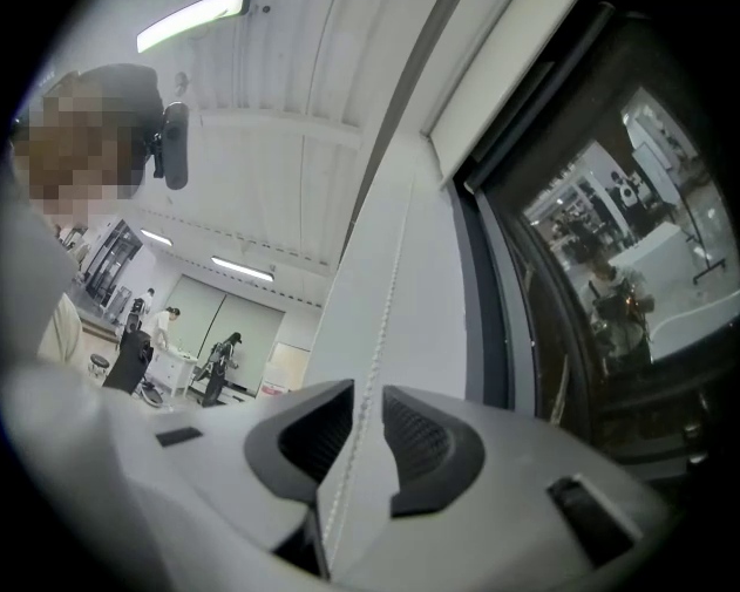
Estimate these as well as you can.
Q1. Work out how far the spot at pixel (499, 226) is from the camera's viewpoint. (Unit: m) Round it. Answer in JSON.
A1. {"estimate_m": 0.31}

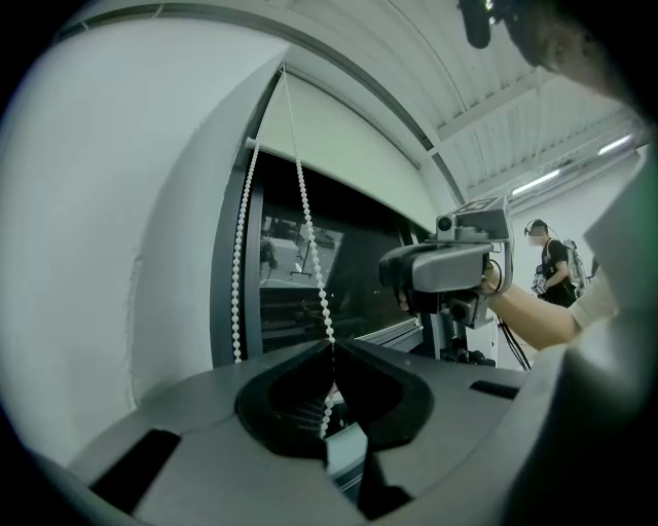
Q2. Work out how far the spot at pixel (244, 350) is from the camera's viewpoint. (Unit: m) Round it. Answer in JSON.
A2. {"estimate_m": 0.24}

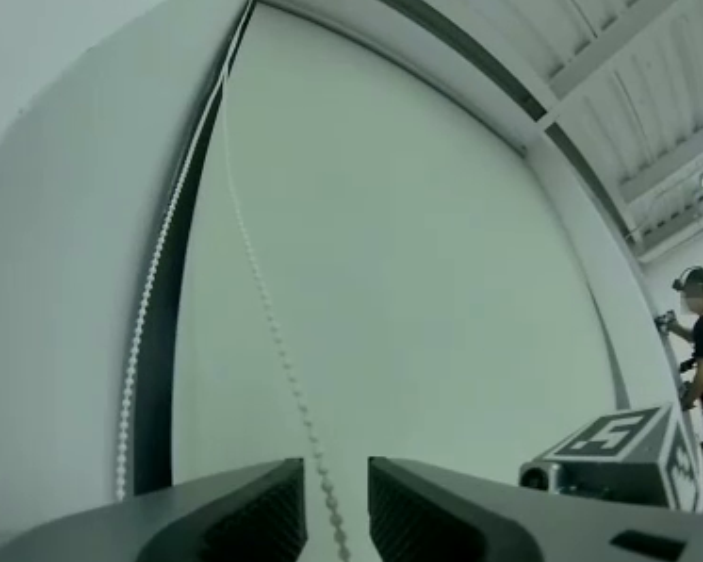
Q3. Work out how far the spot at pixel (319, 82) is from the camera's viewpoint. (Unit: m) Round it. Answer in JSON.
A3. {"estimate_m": 0.52}

